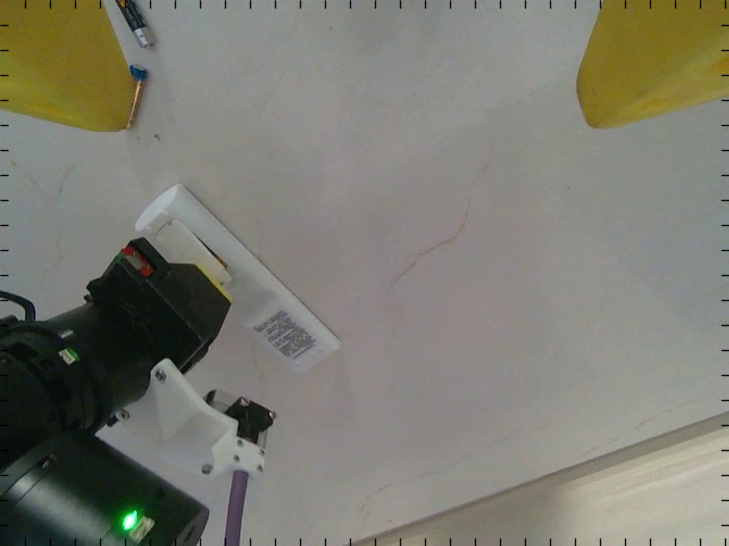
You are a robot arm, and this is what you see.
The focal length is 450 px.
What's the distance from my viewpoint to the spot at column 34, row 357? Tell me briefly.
Estimated at 19.4 centimeters.
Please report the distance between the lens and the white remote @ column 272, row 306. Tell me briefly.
Roughly 37.4 centimeters from the viewpoint.
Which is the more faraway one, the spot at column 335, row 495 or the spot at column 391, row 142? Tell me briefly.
The farther one is the spot at column 335, row 495.
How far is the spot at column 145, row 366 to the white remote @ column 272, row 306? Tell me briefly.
The distance is about 15.1 centimeters.
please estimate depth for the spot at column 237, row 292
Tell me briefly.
Maybe 36.7 centimeters.
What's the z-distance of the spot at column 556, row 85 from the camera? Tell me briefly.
Close to 29.1 centimeters.
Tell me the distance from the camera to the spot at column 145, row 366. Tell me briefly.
Roughly 22.8 centimeters from the viewpoint.
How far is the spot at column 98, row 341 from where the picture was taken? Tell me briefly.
21.4 centimeters.
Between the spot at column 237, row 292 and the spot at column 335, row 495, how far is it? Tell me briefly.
approx 26.5 centimeters
